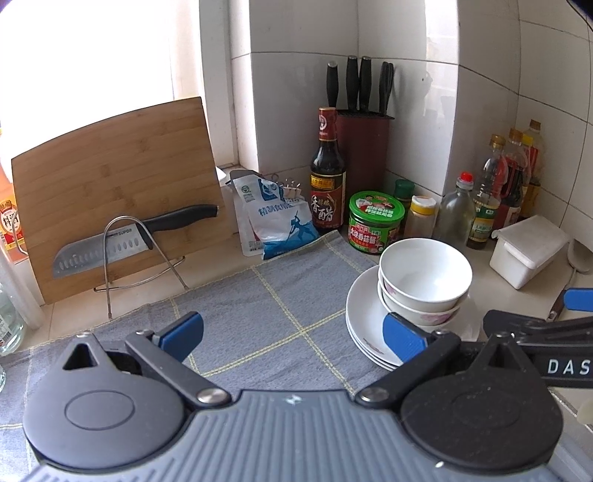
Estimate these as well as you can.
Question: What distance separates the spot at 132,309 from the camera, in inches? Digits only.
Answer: 14.9

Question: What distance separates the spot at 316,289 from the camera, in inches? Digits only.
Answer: 16.7

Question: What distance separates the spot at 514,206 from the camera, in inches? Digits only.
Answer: 20.1

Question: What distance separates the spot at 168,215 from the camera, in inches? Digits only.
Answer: 14.5

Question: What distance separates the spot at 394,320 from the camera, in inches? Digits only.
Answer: 4.7

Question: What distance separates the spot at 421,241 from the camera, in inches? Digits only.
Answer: 13.2

